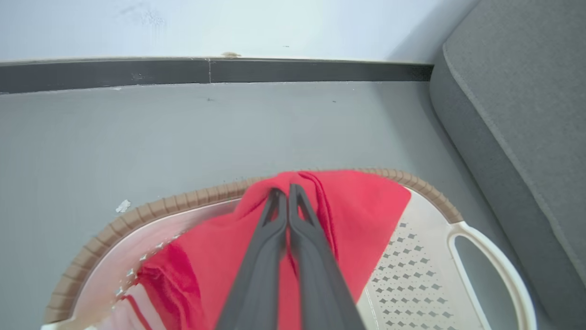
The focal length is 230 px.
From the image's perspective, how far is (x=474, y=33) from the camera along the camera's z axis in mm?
320

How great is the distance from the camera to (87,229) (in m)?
0.23

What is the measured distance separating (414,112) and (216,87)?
0.38 m

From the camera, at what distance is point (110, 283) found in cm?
13.4

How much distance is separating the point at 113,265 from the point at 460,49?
48.2 centimetres

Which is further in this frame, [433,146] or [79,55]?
[433,146]

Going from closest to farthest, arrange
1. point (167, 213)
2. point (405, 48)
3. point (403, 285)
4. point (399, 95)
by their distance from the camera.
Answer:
point (167, 213), point (403, 285), point (405, 48), point (399, 95)

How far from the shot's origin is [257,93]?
1.207 feet

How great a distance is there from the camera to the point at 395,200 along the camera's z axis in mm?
131

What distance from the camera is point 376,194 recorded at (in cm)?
12.6

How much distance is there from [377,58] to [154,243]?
450 millimetres

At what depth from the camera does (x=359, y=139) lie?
0.39 m

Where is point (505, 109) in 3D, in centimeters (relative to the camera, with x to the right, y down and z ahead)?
(28.7, -7.5, 29.9)

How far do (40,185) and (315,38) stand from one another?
1.290 ft

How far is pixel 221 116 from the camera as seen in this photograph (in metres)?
0.33

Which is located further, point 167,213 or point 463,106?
point 463,106

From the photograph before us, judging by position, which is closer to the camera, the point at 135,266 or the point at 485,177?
the point at 135,266

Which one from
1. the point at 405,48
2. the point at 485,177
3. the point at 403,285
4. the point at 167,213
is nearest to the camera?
the point at 167,213

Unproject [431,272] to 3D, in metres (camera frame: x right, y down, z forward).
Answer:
(0.127, 0.098, 0.210)

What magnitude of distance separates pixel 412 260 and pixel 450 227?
0.188 feet

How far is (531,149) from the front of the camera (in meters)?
0.28

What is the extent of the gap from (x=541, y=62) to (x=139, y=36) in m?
0.49

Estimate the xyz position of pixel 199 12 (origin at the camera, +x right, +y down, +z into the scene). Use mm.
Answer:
(-114, -186, 269)
